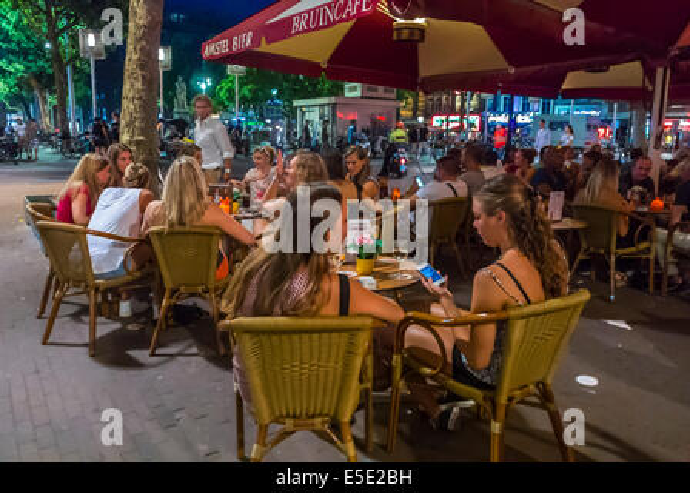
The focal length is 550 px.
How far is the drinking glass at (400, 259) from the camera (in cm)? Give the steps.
Edge pixels: (403, 250), (397, 276)
Actual size ≈ 20.2 cm
Size in the image = √((403 - 397)² + (276 - 250)²) = 27 px
Depth = focal length · actual size / size in the image = 550 · 20.2 / 27 = 411.5 cm
